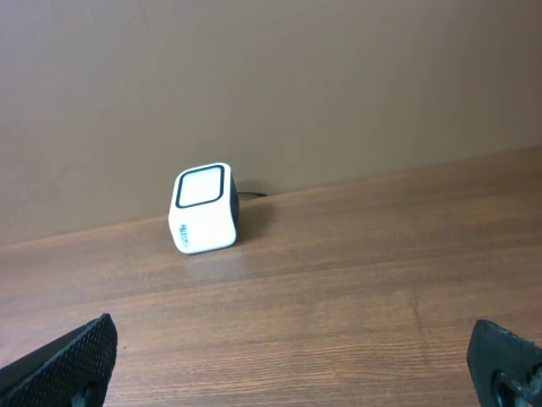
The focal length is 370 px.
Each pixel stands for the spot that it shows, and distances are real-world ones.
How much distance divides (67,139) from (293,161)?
385 mm

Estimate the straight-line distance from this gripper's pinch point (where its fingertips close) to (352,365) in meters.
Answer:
0.231

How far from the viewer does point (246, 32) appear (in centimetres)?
52.9

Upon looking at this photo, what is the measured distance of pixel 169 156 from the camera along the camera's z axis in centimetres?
63.4

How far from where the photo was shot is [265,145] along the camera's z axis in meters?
0.606

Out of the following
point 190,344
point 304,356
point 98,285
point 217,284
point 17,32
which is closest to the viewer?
point 304,356

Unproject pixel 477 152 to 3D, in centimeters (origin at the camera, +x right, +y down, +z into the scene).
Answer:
(33.4, -8.3, 57.2)

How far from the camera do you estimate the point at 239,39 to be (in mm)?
534

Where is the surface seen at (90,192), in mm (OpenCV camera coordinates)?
(-326, -20, 683)

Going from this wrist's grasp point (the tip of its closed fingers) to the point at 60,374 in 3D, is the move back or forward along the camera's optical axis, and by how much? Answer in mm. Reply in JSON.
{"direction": "back", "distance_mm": 19}

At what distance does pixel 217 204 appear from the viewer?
50.8 cm

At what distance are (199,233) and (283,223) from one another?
122mm

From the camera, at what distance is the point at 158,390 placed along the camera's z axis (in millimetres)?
326

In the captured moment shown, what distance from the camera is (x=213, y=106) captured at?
0.586 metres

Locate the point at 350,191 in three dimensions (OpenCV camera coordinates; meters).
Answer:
(0.127, -0.019, 0.577)

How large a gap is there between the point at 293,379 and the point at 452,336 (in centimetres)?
13.6

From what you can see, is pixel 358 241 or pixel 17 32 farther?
pixel 17 32

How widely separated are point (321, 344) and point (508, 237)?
0.239m

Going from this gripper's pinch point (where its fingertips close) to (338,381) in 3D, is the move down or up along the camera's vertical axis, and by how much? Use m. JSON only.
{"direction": "down", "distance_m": 0.106}

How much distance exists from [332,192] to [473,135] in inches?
9.50

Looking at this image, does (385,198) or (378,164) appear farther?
(378,164)

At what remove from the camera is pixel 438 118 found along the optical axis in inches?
21.83

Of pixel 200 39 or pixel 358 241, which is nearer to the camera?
pixel 358 241

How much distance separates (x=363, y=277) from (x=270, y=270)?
0.113m

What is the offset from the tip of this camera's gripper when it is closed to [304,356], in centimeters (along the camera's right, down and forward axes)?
(2.4, 9.8, 22.1)

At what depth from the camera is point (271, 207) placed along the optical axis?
598 millimetres

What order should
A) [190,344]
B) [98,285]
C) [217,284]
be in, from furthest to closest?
[98,285], [217,284], [190,344]
